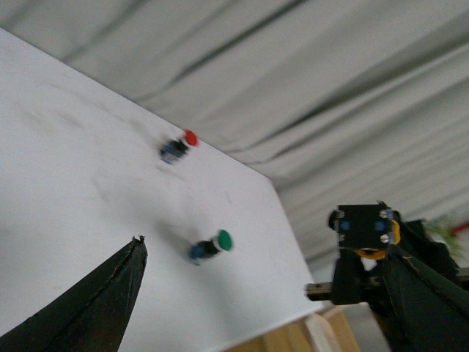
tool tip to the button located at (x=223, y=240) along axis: 29.1 cm
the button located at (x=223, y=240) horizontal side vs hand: left
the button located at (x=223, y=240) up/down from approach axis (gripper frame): 25.8 cm down
